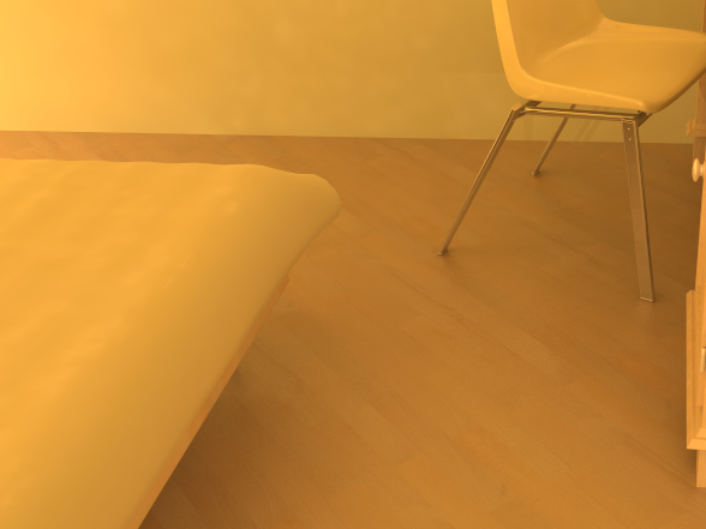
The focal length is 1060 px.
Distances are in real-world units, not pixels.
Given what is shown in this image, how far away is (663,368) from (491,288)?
48cm

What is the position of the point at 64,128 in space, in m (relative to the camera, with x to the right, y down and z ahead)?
(-0.91, -0.43, 3.51)

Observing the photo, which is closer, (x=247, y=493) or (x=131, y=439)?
(x=131, y=439)

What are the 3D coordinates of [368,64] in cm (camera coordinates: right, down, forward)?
(5, -58, 312)

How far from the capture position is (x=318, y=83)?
3.19 meters

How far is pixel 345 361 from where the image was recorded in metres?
2.19

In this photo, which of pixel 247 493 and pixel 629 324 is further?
pixel 629 324

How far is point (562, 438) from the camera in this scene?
6.23 feet

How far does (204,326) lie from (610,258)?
115 centimetres

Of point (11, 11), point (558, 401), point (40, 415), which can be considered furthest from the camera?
point (11, 11)

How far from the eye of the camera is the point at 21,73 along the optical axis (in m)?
3.45

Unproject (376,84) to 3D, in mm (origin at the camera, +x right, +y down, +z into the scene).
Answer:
(71, -524, 3145)

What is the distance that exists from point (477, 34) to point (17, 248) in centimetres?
159

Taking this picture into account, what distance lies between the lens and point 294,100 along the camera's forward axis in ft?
10.6

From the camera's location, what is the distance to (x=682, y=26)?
2826mm

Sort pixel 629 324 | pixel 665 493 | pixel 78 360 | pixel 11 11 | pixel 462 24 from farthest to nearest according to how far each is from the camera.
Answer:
pixel 11 11, pixel 462 24, pixel 629 324, pixel 665 493, pixel 78 360

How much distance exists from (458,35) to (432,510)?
163 centimetres

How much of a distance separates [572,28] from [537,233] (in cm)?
49

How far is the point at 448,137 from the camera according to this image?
3.17 metres

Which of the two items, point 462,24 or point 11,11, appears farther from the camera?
point 11,11

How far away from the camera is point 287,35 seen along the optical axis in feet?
10.3

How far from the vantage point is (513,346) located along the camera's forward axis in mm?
2178

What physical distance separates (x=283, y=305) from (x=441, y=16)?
1.05 m
